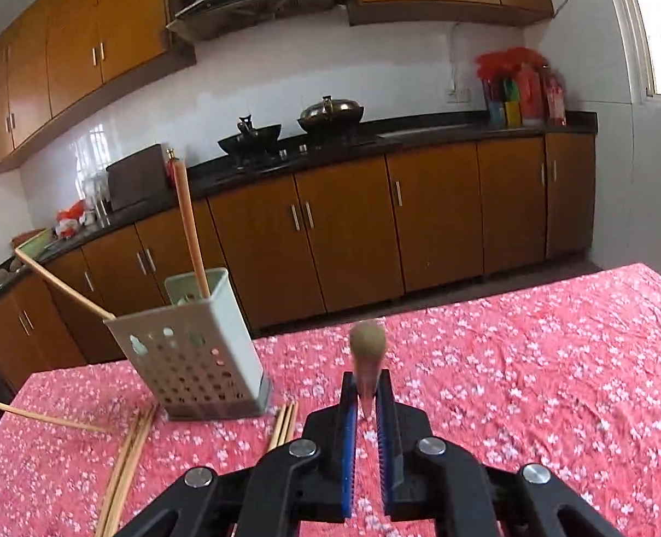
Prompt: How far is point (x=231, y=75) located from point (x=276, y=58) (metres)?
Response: I get 0.27 m.

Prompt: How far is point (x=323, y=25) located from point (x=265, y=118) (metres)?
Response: I get 0.65 m.

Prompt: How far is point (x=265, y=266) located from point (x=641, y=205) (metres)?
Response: I get 1.82 m.

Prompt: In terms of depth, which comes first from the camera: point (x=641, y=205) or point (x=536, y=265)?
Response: Closer: point (x=641, y=205)

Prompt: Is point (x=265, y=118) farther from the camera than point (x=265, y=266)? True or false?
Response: true

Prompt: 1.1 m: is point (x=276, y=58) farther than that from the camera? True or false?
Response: true

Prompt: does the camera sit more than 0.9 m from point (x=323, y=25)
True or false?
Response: true

